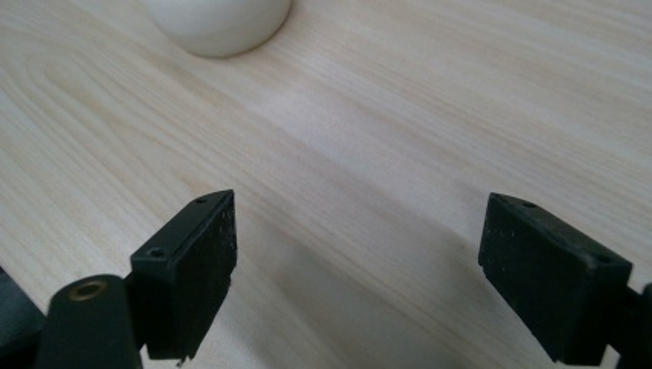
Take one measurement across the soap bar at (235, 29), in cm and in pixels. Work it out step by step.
Physical size: about 4.9 cm
Edges: (160, 29), (279, 29)
Size in the image = 279 - 160 = 119 px
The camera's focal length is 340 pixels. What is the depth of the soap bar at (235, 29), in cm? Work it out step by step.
Distance = focal length * physical size / size in the image = 340 * 4.9 / 119 = 14.0 cm
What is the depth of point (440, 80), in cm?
13.6
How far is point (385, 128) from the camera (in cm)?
13.2
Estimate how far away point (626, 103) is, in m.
0.124
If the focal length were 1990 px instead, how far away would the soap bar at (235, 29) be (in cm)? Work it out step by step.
Distance = focal length * physical size / size in the image = 1990 * 4.9 / 119 = 81.9 cm
